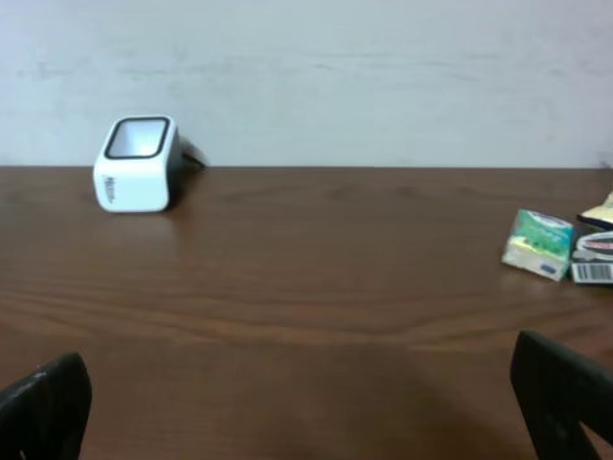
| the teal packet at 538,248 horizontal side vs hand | Right. |
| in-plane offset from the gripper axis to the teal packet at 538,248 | Right by 0.226m; down by 0.101m. |
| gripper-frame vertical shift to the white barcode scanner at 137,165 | Down by 0.063m. |
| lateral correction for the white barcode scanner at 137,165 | Left by 0.180m. |
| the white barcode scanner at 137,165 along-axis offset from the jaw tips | 0.398m. |
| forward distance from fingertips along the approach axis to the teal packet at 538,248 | 0.264m. |
